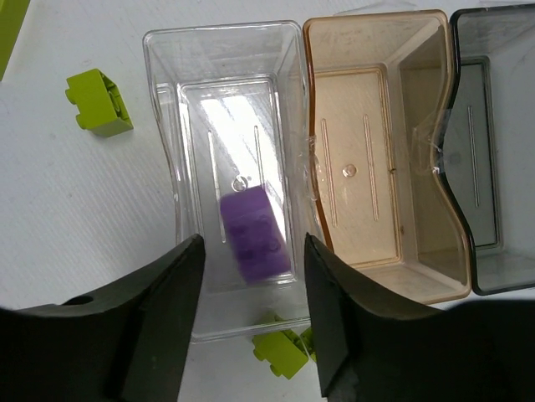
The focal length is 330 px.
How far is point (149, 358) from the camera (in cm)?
8.3
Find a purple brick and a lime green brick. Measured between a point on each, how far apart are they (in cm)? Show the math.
Purple brick: pixel (255, 239), depth ≈ 19.8 cm
Lime green brick: pixel (94, 92), depth ≈ 19.0 cm
Offset across the image ≈ 12.8 cm
Depth offset = 19.8 - 19.0 = 0.8 cm
Straight-line distance = √(offset across the image² + depth offset²) = √(12.8² + 0.8²) = 12.8 cm
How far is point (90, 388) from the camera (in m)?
0.062
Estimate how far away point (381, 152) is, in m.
0.241
